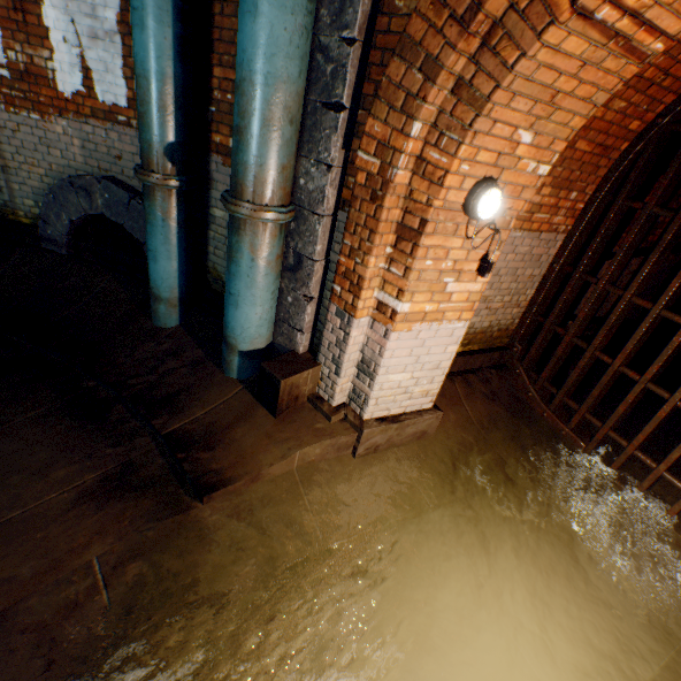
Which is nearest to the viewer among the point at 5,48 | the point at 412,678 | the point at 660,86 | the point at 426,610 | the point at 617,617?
the point at 412,678

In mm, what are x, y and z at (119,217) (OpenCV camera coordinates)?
(-2708, -1497, 4452)

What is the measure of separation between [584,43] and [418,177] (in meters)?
1.06

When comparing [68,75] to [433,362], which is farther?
[68,75]

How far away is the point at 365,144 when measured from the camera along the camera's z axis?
2624 mm

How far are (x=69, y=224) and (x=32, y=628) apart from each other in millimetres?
4483

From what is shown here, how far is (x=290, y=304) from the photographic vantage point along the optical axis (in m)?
3.59

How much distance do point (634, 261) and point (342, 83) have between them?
5.41m

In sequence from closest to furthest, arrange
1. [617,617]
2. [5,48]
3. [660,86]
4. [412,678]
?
[412,678], [617,617], [660,86], [5,48]

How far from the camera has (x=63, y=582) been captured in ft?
7.61

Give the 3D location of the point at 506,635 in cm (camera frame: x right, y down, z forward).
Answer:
(125, 222, 280)

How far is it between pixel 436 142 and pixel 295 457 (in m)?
2.72

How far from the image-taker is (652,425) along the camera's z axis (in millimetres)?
3922

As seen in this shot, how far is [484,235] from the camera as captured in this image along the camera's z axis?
292 centimetres

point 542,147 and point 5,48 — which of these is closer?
point 542,147

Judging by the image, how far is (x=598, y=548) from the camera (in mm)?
3630

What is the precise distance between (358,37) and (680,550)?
5.45 m

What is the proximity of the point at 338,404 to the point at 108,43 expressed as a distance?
4420 mm

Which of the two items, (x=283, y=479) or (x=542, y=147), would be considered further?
(x=283, y=479)

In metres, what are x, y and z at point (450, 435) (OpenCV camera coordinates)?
(1.26, 1.09, 4.27)

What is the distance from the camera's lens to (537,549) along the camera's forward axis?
11.4ft

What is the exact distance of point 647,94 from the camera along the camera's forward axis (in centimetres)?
338

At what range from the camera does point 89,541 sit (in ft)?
8.33
